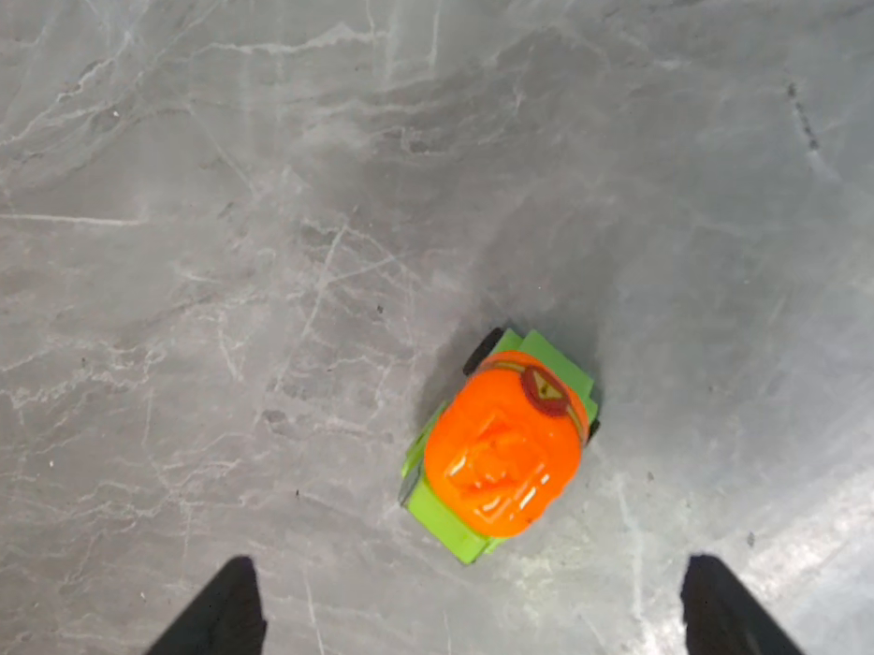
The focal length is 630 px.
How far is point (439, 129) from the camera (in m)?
0.153
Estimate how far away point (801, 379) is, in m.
0.129
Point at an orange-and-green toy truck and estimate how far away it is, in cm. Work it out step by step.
Position in the image: (496, 451)
Endpoints: (442, 408), (562, 490)
Span in pixels = √((562 - 442)² + (490 - 408)²) = 145 px
Actual span ≈ 2.7 cm
Distance = focal length · actual span / span in pixels = 630 · 2.7 / 145 = 11.7 cm
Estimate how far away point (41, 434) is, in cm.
21.6
